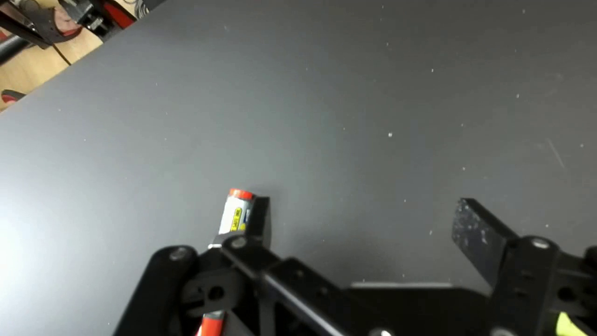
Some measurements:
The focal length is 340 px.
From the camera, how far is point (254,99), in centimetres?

~28.4cm

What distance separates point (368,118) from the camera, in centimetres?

~27.3cm

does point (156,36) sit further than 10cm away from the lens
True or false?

true

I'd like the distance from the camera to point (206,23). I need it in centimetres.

~29.7cm

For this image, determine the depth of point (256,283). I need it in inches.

~3.8in

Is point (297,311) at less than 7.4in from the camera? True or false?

true

